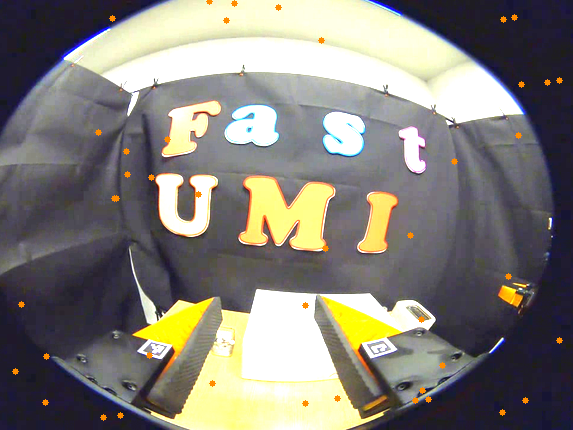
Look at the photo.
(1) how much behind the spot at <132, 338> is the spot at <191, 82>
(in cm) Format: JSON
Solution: {"value_cm": 63.5}
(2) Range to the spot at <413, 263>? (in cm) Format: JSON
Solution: {"value_cm": 81.2}
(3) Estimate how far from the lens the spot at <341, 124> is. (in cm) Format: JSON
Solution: {"value_cm": 73.9}
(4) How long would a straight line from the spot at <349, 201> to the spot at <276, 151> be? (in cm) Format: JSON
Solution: {"value_cm": 38.0}
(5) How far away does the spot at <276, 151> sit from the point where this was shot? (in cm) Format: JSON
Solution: {"value_cm": 74.1}
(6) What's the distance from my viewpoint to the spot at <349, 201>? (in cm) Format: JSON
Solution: {"value_cm": 76.7}
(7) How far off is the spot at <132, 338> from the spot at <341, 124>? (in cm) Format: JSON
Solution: {"value_cm": 92.6}
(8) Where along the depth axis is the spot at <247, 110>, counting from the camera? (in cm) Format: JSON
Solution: {"value_cm": 72.4}
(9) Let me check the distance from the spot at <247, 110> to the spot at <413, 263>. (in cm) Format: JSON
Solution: {"value_cm": 115.9}
